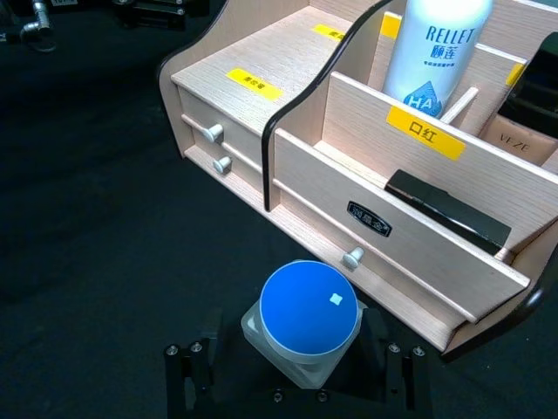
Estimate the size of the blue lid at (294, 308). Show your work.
Physical size ≈ 5.2 cm
Endpoints: (260, 308), (357, 308)
Size in pixels = 357 - 260 = 97 px
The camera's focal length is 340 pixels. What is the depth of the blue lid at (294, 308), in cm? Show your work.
Distance from the camera = focal length · physical size / size in pixels = 340 · 5.2 / 97 = 18.2 cm
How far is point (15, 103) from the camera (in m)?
0.382
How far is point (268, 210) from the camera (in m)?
0.283
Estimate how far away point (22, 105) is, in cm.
38.0
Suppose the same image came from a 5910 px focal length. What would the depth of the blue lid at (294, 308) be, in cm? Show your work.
Distance from the camera = focal length · physical size / size in pixels = 5910 · 5.2 / 97 = 316.8 cm
